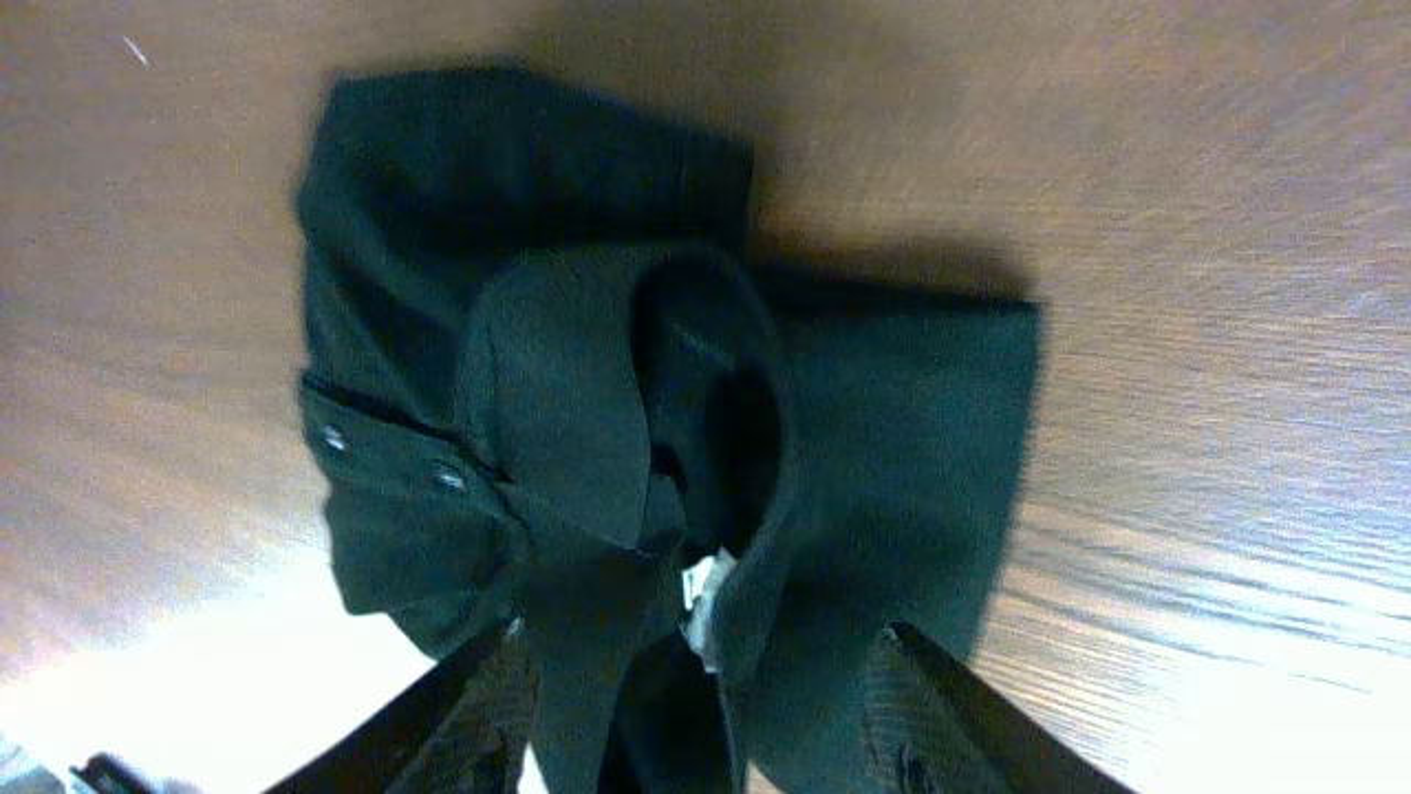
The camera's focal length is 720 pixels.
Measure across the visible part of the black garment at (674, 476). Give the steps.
True size: about 21.8 cm
Edges: (309, 354), (990, 582)
Size in pixels = sqrt((990 - 309)^2 + (582 - 354)^2) = 718 px
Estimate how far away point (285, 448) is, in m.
0.370
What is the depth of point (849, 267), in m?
0.210
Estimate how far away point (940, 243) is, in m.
0.196
